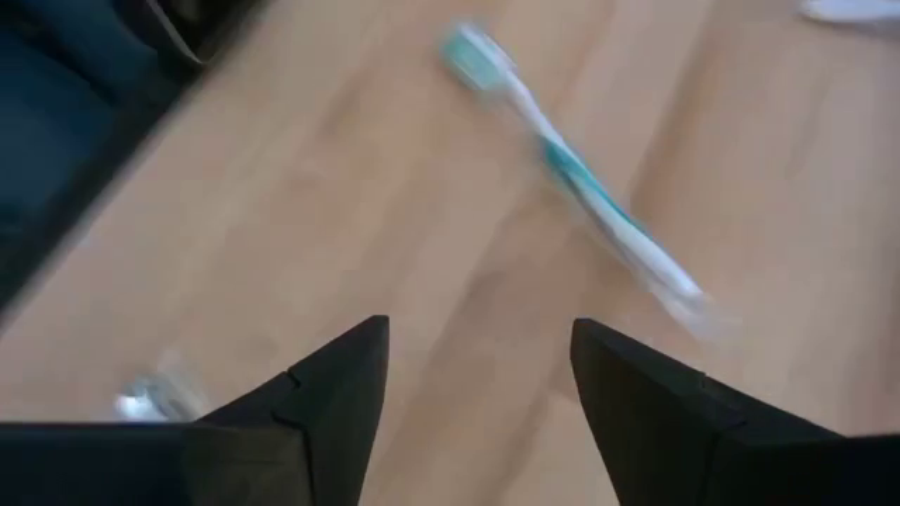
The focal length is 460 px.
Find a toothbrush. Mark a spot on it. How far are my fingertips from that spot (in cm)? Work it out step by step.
Where the fingertips would meet: pixel (491, 334), depth ≈ 10.9 cm
Toothbrush: pixel (476, 58), depth ≈ 21.8 cm
Ahead = object depth − fingertip depth = 21.8 − 10.9 = 10.9 cm
Right of the fingertips ≈ 0.3 cm
Down from the fingertips ≈ -11.3 cm
Distance = √(ahead² + right² + down²) = √(10.9² + 0.3² + (-11.3)²) = 15.7 cm
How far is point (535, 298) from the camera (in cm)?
19.2
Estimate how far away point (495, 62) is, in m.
0.22
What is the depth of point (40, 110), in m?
0.19
